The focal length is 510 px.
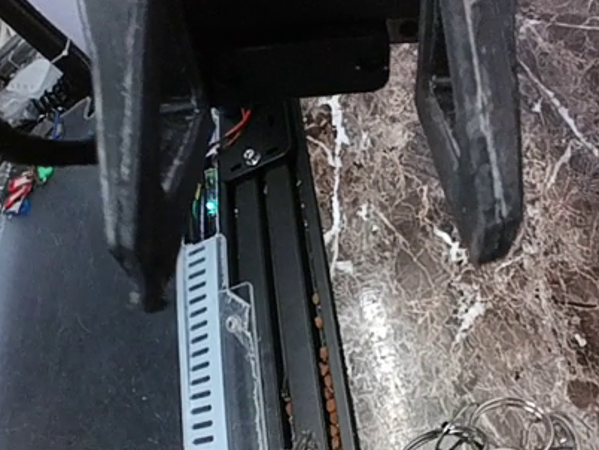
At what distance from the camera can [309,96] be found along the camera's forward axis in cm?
14.2

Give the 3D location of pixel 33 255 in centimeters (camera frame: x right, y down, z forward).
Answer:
(-31.4, 3.6, 54.7)

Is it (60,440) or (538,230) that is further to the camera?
(60,440)

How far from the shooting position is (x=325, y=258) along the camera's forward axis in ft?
1.145

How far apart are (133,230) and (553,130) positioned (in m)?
0.307

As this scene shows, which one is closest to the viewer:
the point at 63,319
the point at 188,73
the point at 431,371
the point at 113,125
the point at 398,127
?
the point at 113,125

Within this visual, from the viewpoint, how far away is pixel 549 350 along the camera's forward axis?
0.811ft

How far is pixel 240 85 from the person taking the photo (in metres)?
0.138

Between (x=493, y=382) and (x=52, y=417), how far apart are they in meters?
0.374

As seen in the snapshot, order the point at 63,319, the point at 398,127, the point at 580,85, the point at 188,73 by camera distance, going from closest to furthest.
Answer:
1. the point at 188,73
2. the point at 580,85
3. the point at 398,127
4. the point at 63,319

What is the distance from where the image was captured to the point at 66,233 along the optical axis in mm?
528

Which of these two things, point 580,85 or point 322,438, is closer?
point 322,438

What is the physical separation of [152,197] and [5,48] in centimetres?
123.6

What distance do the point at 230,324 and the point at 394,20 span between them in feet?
0.899

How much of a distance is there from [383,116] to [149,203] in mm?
327

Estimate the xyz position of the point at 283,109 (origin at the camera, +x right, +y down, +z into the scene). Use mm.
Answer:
(-14, -100, 435)

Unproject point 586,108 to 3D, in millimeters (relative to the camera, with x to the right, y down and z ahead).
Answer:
(191, -79, 299)

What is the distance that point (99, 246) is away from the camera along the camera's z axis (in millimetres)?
482

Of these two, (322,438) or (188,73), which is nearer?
(188,73)

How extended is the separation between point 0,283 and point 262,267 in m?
0.398

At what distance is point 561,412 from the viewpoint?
0.229 metres

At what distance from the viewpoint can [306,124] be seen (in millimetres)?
420

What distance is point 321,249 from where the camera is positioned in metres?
0.353
